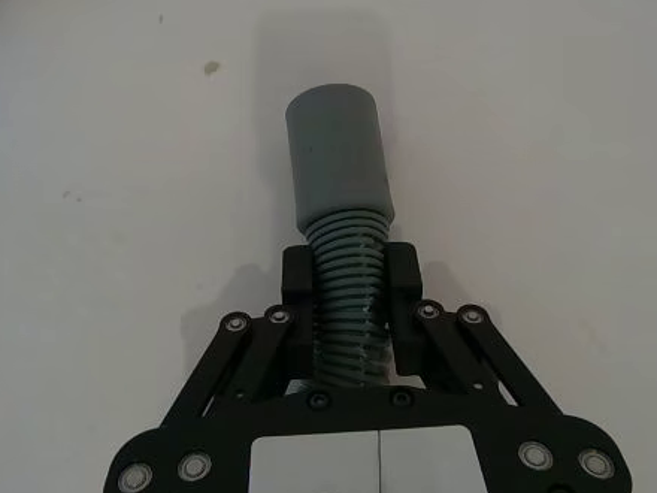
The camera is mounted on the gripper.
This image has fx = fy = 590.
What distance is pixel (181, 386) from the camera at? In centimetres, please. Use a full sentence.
The z-distance from the camera to pixel (181, 386) is 15.8 cm.

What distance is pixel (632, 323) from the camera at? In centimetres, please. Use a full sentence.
The z-distance from the camera to pixel (632, 323) is 15.6 cm.

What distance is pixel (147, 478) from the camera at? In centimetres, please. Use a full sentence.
The z-distance from the camera to pixel (147, 478) is 10.5 cm.

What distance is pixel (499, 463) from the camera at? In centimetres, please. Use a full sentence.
The z-distance from the camera to pixel (499, 463) is 10.6 cm.

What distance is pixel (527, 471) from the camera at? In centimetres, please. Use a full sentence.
The z-distance from the camera to pixel (527, 471) is 10.5 cm.

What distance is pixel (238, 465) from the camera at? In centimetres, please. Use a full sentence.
The z-distance from the camera to pixel (238, 465) is 10.6 cm.

